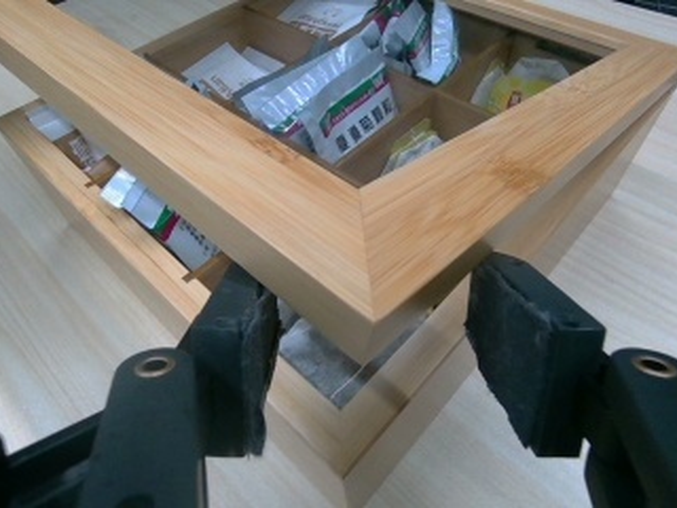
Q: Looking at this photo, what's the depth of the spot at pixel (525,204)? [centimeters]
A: It's roughly 9.8 cm from the lens.
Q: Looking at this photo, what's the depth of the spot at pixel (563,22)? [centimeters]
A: It's roughly 22.9 cm from the lens.
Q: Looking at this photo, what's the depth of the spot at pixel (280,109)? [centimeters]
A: It's roughly 19.4 cm from the lens.
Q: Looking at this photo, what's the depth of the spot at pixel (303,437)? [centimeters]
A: It's roughly 12.0 cm from the lens.
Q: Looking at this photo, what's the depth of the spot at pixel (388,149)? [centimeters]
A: It's roughly 20.4 cm from the lens.
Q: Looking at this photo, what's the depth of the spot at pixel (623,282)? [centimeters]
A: It's roughly 23.2 cm from the lens.
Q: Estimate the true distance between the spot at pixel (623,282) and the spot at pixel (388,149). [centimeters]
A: Best guess: 13.9 cm.
